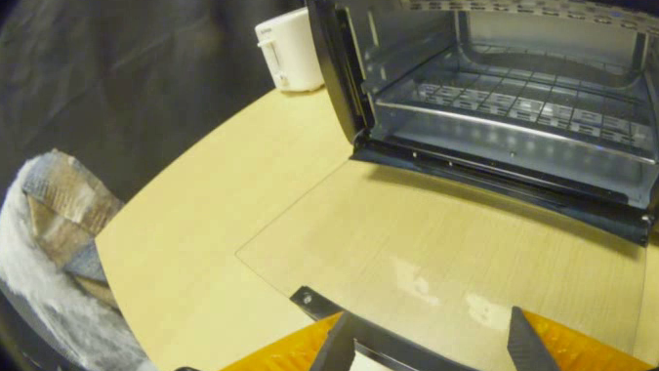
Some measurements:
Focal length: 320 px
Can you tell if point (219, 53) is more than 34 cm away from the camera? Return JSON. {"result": true}
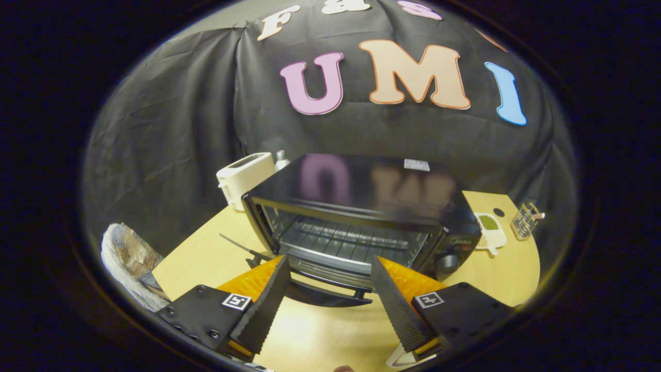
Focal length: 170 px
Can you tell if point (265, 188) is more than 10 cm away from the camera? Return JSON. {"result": true}
